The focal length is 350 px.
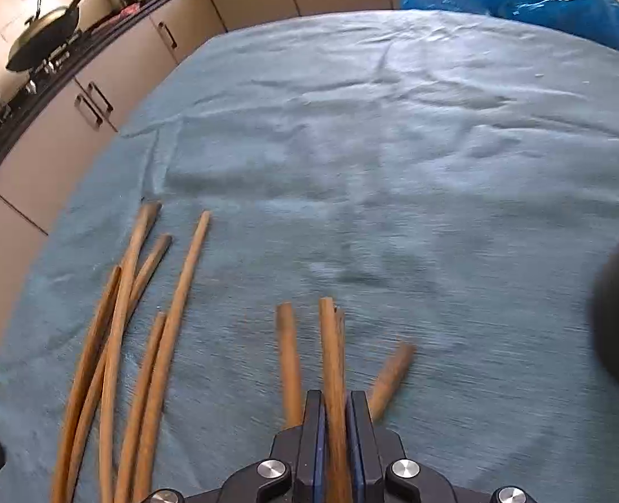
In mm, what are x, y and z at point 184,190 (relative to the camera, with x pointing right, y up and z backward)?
(-88, 45, -233)

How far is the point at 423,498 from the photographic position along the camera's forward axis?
0.056 meters

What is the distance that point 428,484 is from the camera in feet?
0.198

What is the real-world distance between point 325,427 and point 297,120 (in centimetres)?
20.8

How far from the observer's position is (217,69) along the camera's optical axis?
1.146 feet

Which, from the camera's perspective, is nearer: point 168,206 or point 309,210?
point 309,210

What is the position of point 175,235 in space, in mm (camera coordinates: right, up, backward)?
(-85, 12, -210)

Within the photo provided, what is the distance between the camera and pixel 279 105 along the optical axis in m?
0.260

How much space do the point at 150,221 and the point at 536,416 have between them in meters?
0.248

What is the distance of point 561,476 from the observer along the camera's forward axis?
0.281 feet

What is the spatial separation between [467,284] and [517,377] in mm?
47

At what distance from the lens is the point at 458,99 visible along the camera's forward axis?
0.214 metres

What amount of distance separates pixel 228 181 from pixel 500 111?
191 millimetres

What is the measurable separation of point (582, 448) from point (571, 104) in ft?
0.776

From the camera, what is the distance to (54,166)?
0.755 metres

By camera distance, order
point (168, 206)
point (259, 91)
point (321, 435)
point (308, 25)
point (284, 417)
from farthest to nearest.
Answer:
point (308, 25) > point (259, 91) > point (168, 206) > point (284, 417) > point (321, 435)

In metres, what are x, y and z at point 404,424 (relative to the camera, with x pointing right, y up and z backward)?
(0.037, -0.066, -0.118)

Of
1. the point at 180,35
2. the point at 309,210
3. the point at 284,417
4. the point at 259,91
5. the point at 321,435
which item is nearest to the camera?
the point at 321,435

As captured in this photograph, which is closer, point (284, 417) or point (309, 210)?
point (284, 417)

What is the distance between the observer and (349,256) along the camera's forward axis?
166mm

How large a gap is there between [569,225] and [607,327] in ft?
0.208

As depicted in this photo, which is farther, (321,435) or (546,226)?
(546,226)

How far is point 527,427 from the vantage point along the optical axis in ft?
0.335
